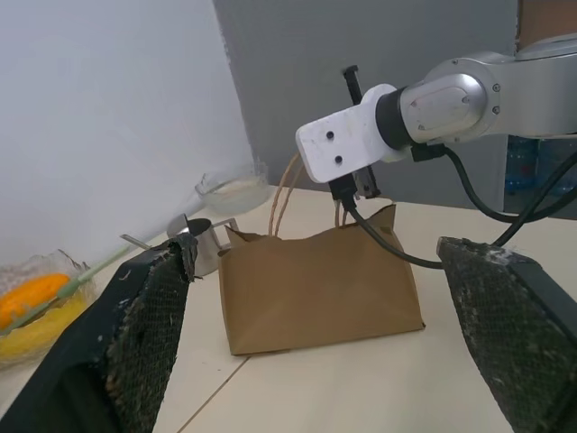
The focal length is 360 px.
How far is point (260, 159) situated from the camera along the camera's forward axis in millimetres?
949

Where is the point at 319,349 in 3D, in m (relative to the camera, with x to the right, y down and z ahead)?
(0.034, 0.141, 0.382)

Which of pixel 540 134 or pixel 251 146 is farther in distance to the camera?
pixel 251 146

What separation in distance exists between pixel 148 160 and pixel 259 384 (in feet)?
1.746

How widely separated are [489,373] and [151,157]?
74.6 centimetres

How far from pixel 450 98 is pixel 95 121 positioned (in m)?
0.622

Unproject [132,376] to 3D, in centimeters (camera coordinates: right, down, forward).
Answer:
(-2.8, 2.9, 6.4)

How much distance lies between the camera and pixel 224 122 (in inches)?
34.09

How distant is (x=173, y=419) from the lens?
34.6cm

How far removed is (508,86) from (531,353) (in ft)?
0.627

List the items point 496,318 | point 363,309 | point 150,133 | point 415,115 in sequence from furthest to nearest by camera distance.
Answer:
point 150,133
point 363,309
point 415,115
point 496,318

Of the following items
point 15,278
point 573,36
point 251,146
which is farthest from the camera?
point 251,146

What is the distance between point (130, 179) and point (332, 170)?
0.559m

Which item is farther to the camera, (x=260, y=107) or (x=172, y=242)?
(x=260, y=107)

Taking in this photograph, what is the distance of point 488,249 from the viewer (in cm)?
8.4

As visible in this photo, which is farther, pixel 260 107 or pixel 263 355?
pixel 260 107

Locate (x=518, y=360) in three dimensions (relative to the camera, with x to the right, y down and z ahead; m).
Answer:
(0.046, 0.028, 0.069)

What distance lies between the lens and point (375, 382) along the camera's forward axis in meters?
0.333

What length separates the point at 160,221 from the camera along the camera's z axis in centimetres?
76.4

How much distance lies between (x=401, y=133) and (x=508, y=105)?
0.225ft

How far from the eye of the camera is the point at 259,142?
36.23 inches

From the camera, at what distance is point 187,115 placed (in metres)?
0.784

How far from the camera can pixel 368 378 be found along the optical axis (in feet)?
1.109
